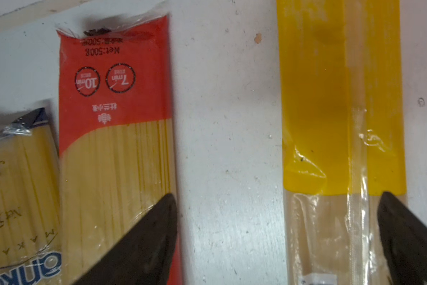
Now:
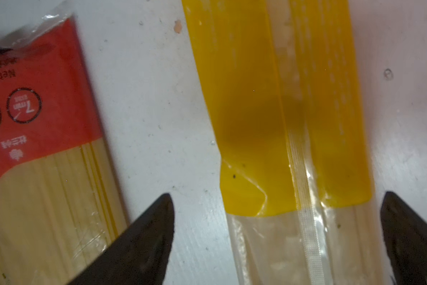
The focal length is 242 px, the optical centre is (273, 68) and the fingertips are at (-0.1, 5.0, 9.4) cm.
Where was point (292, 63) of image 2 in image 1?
[361, 78]
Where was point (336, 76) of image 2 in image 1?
[391, 94]
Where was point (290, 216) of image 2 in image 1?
[343, 199]
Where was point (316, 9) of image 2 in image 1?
[381, 43]
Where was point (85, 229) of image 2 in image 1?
[148, 195]
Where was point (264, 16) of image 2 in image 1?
[343, 41]
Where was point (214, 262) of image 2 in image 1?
[252, 245]
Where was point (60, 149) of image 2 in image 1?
[142, 120]
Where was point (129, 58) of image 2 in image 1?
[210, 56]
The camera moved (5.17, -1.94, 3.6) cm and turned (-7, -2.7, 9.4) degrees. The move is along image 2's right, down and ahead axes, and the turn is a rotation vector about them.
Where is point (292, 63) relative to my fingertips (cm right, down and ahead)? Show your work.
In image 1: (361, 78)
Lens distortion: small
Corrected for the turn = (361, 78) rotated by (7, 2.7, -9.4) degrees = (373, 33)
Parallax in x = 373 - 292 = 81 px
Pixels from centre = 373 - 273 = 100 px
Depth = (focal length · move right - pixels from centre · move ahead) / parallax = (242 · 5.17 - 100 · 3.6) / 81 = (1251.14 - 360) / 81 = 891.14 / 81 = 11.0 cm
Right of the camera = (x - centre x) · depth / focal length = (292 - 273) · 11.0 / 242 = 0.9 cm
Down from the camera = (y - centre y) · depth / focal length = (63 - 68) · 11.0 / 242 = -0.2 cm
From the fingertips = (right, down, depth) - fingertips = (0.9, -0.2, 11.0) - (-0.1, 5.0, 9.4) = (1.0, -5.2, 1.6) cm
If I closed now, would that point be between the fingertips? no
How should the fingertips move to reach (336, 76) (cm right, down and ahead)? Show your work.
In image 1: (391, 94)
Lens distortion: small
Corrected for the turn = (391, 94) rotated by (7, 2.7, -9.4) degrees = (406, 44)
Parallax in x = 406 - 336 = 70 px
Pixels from centre = 406 - 273 = 133 px
Depth = (focal length · move right - pixels from centre · move ahead) / parallax = (242 · 5.17 - 133 · 3.6) / 70 = (1251.14 - 478.8) / 70 = 772.34 / 70 = 11.0 cm
Right of the camera = (x - centre x) · depth / focal length = (336 - 273) · 11.0 / 242 = 2.9 cm
Down from the camera = (y - centre y) · depth / focal length = (76 - 68) · 11.0 / 242 = 0.4 cm
From the fingertips = (right, down, depth) - fingertips = (2.9, 0.4, 11.0) - (-0.1, 5.0, 9.4) = (3.0, -4.6, 1.6) cm
If I closed now, would that point be between the fingertips? no
